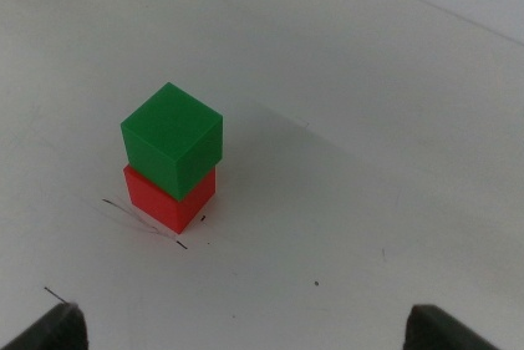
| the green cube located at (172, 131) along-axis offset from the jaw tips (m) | 0.262 |
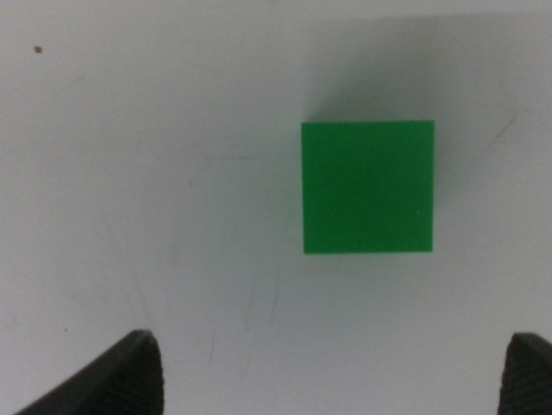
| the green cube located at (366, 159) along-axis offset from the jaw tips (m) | 0.096 |
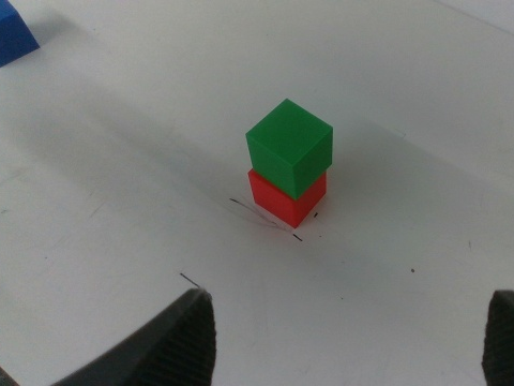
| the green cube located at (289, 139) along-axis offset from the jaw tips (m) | 0.264 |
